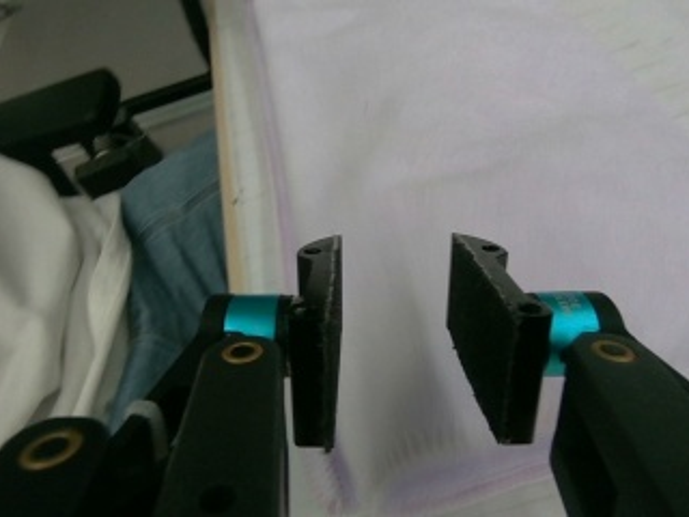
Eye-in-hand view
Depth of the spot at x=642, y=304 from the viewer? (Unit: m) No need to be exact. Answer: 0.18 meters.
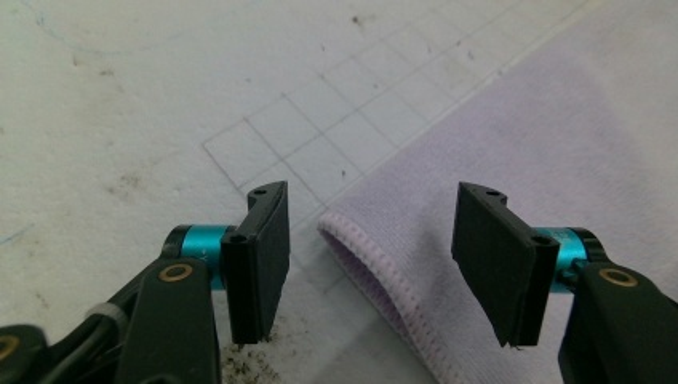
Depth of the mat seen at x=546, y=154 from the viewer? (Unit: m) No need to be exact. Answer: 0.14 meters.
